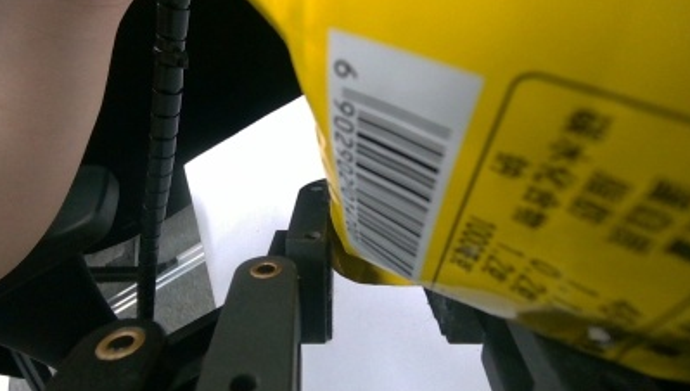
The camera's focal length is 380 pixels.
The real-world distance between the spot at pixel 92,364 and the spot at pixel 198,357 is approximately 1.7 centimeters.
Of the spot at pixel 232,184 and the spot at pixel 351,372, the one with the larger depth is the spot at pixel 232,184.
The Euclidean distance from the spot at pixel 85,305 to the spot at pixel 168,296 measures 100.0 centimeters.
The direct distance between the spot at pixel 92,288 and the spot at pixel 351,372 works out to 21.6 centimeters.
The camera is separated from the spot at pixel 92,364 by 5.6 centimeters.
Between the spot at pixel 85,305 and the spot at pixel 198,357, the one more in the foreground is the spot at pixel 198,357.
